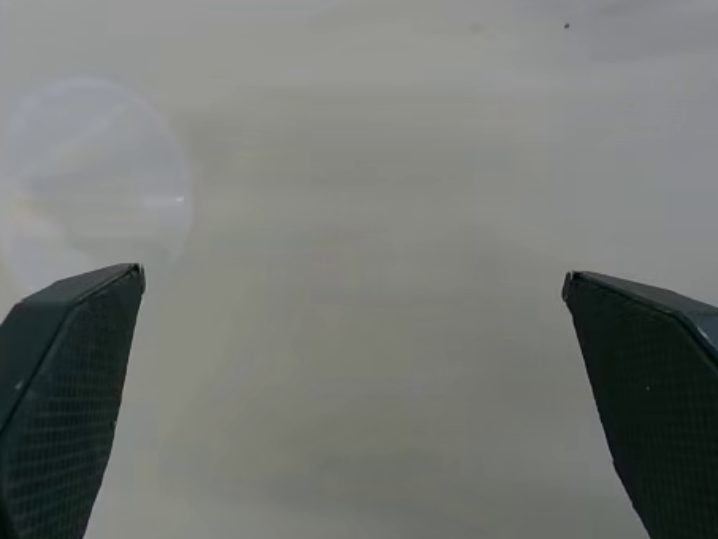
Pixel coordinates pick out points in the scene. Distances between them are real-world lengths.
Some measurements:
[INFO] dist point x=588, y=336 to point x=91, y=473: 7 cm
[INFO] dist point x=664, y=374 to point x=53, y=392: 7 cm
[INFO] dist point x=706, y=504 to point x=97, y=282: 8 cm
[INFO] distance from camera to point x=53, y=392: 6 cm
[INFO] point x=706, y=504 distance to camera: 7 cm
